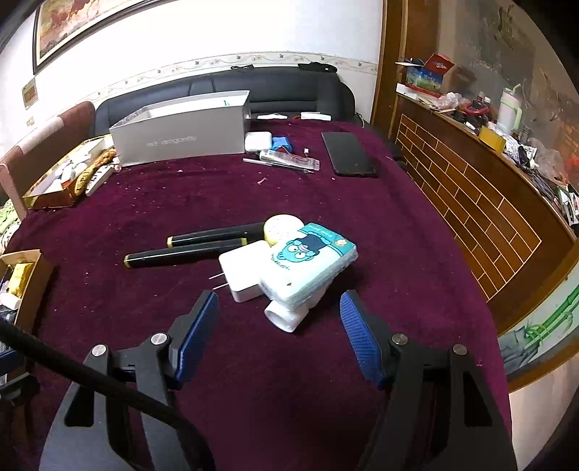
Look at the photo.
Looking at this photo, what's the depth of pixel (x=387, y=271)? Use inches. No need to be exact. around 9 in
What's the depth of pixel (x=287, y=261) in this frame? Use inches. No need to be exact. around 7 in
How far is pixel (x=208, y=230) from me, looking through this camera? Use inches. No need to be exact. around 9 in
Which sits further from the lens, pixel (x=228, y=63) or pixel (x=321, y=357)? pixel (x=228, y=63)
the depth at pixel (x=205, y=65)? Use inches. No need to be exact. around 45 in
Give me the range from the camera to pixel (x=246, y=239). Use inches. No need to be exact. around 9 in
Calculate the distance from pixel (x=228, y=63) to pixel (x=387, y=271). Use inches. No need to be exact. around 63 in
